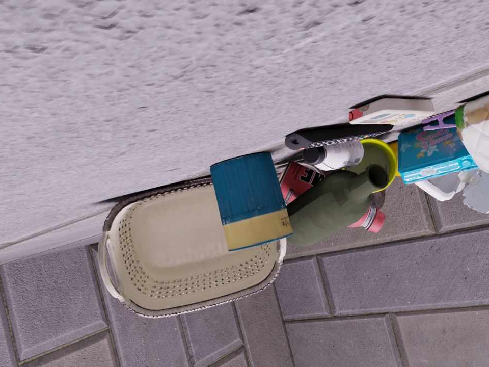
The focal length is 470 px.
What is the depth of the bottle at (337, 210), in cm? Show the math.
Edges: (291, 225), (387, 175)
True size across the view: about 14.5 cm
Apparent size = sqrt((387 - 291)^2 + (225 - 175)^2) = 108 px
Depth = focal length * true size / apparent size = 470 * 14.5 / 108 = 63.1 cm
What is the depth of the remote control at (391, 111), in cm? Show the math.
Edges: (350, 110), (434, 113)
True size across the view: about 8.1 cm
Apparent size = sqrt((434 - 350)^2 + (113 - 110)^2) = 84 px
Depth = focal length * true size / apparent size = 470 * 8.1 / 84 = 45.3 cm
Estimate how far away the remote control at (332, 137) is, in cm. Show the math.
Edges: (284, 141), (392, 125)
True size across the view: about 12.1 cm
Apparent size = sqrt((392 - 284)^2 + (141 - 125)^2) = 109 px
Depth = focal length * true size / apparent size = 470 * 12.1 / 109 = 52.2 cm
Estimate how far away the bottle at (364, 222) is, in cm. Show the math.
Edges: (279, 179), (383, 217)
True size across the view: about 17.6 cm
Apparent size = sqrt((383 - 279)^2 + (217 - 179)^2) = 111 px
Depth = focal length * true size / apparent size = 470 * 17.6 / 111 = 74.5 cm
